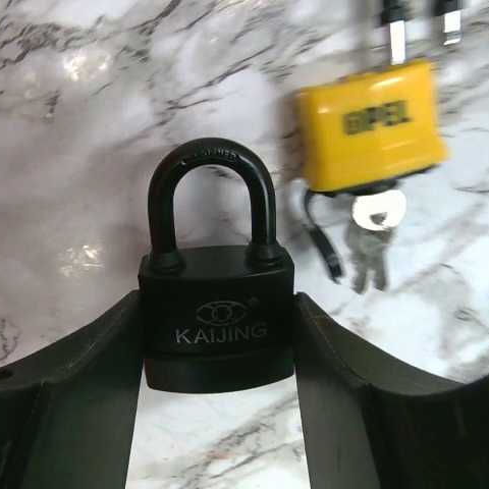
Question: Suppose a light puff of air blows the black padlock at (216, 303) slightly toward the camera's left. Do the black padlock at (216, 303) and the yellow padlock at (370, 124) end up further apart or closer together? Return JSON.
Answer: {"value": "further apart"}

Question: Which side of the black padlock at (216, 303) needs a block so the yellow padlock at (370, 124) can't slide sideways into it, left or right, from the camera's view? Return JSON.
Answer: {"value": "right"}

